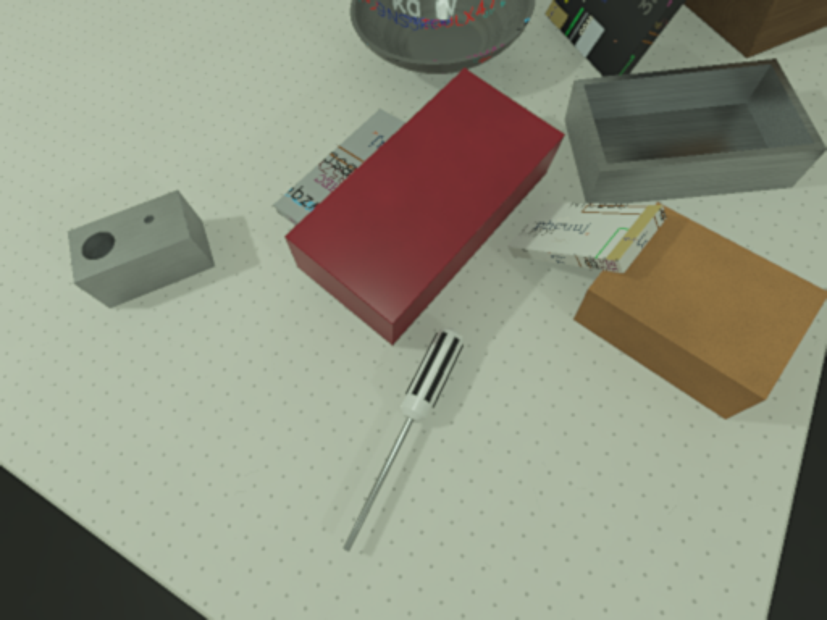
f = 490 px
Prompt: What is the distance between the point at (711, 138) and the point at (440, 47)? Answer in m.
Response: 0.20

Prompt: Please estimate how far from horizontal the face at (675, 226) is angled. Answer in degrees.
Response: 0

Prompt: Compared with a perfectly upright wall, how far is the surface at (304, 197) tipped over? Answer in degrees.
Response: 90

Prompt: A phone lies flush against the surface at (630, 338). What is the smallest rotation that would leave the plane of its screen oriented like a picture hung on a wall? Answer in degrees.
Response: 0

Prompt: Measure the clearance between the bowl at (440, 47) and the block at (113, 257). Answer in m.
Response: 0.16

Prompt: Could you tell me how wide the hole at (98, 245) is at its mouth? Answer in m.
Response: 0.02

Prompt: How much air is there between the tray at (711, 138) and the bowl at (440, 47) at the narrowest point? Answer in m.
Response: 0.05

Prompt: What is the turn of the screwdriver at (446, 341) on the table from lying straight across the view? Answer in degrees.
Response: 64

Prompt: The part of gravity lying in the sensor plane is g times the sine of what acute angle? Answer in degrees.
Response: 26

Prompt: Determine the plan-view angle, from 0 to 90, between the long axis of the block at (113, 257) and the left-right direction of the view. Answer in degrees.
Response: 23

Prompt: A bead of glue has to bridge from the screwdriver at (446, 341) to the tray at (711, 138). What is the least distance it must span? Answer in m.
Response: 0.12

